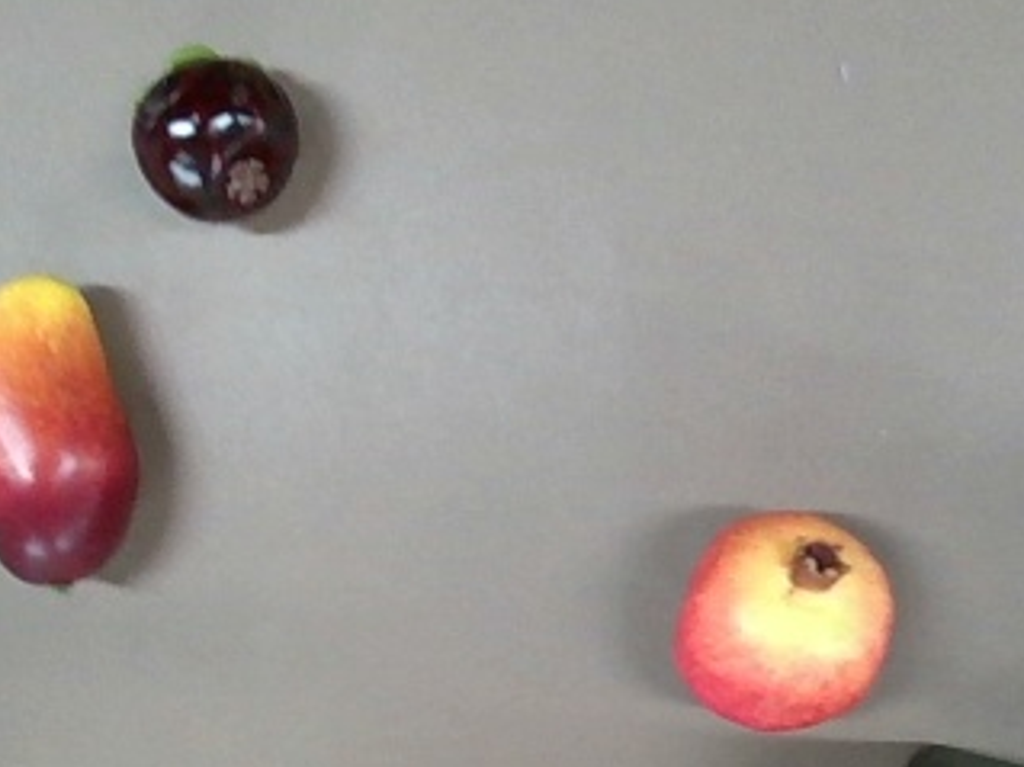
1. Which direction, left or right from the camera's perspective, does the apple located at (788, 617) travel if someone pushes it directly away from the dark round fruit located at (216, 126)?
A. right
B. left
A
2. Which sits closer to the frame's right border: the apple located at (788, 617) or the dark round fruit located at (216, 126)?
A. the dark round fruit
B. the apple
B
